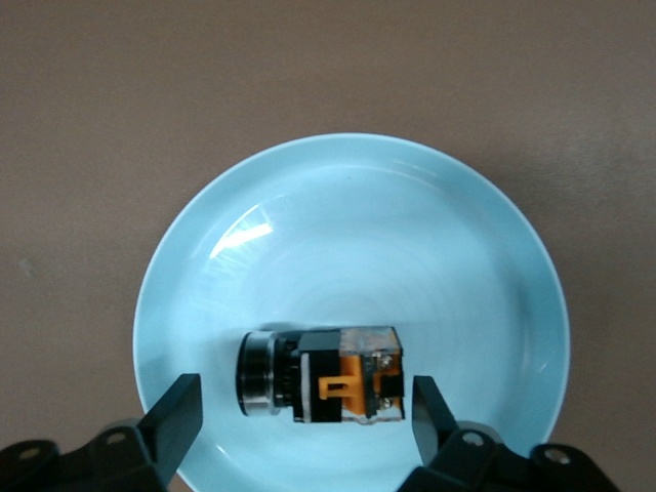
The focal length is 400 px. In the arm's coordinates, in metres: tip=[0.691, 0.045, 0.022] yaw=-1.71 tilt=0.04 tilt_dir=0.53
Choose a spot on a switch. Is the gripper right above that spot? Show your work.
Switch: pixel (329, 375)
Where the gripper would land: (306, 400)
Offset right in the picture ≈ 0.011 m
Offset up in the picture ≈ 0.015 m
Picture right, in the arm's axes = (cos(yaw), sin(yaw)) = (cos(-1.71), sin(-1.71)) = (-0.139, -0.990)
Picture up, in the arm's axes = (-sin(yaw), cos(yaw)) = (0.990, -0.139)
Move = offset right · picture right + offset up · picture up = 0.011 · (-0.139, -0.990) + 0.015 · (0.990, -0.139) = (0.013, -0.013) m
Target = tip + move = (0.691, 0.045) + (0.013, -0.013) = (0.704, 0.032) m
Length of the move = √(0.013² + (-0.013)²) = 0.018 m
Lined up (within 0.02 m)? 0.018 < 0.02, so yes
